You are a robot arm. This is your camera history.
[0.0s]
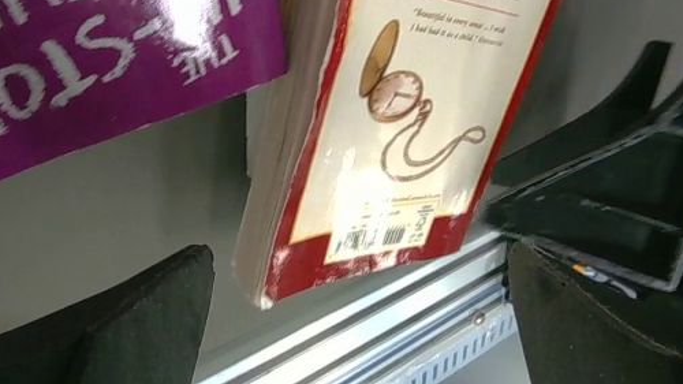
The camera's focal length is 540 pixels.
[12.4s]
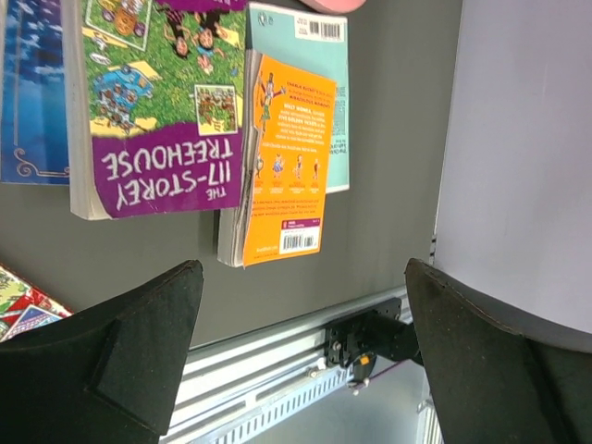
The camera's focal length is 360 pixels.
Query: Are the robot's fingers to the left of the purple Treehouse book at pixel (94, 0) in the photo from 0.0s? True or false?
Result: false
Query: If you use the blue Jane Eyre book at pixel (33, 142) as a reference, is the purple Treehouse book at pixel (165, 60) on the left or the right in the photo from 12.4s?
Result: right
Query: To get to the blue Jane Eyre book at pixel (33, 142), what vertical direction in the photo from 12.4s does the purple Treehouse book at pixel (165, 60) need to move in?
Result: down
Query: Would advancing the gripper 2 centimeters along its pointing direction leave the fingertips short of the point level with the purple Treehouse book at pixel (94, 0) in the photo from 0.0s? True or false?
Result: true
